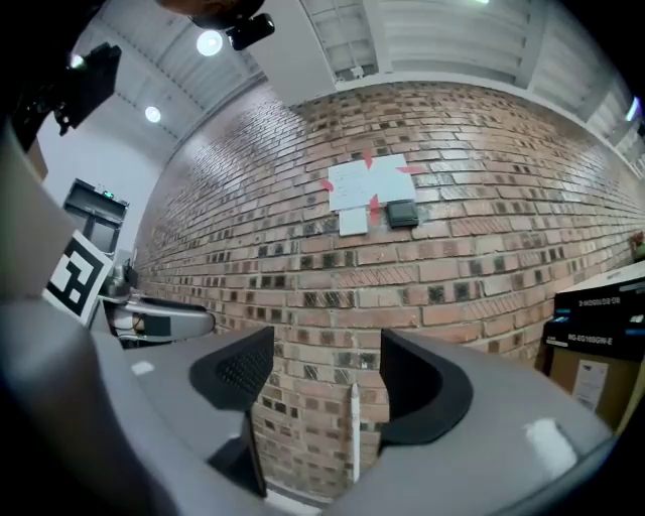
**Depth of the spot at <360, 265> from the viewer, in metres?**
0.446

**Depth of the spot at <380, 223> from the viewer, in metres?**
0.452

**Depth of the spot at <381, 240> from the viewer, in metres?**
0.439

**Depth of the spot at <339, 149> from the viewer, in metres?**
0.584

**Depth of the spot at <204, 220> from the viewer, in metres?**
0.846

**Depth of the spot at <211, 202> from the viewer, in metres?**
0.869

